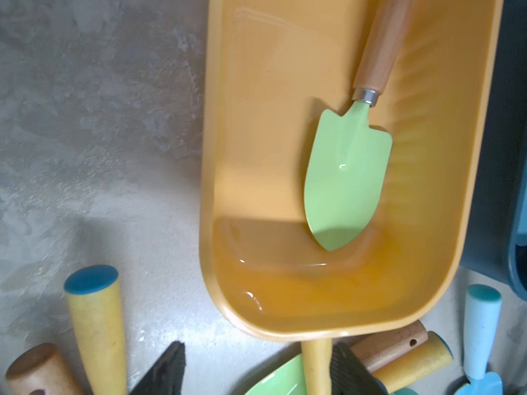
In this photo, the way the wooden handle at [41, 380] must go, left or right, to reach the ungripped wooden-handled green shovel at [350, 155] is right.
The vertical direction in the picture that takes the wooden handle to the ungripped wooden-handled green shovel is up.
